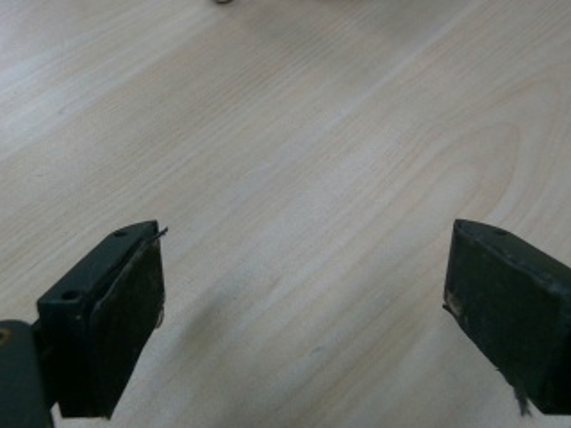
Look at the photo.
What is the distance between the surface at (45, 164) and the surface at (463, 186), measured point to point in centimeters? Tell me briefly.
Answer: Estimated: 15.3 centimetres.
Does the surface at (463, 186) lie beyond 20 centimetres of the camera? (Y/N)
Answer: N
How far does the camera sit from the surface at (106, 22) in centimeters? Tell me briefly.
Answer: Roughly 18.1 centimetres.
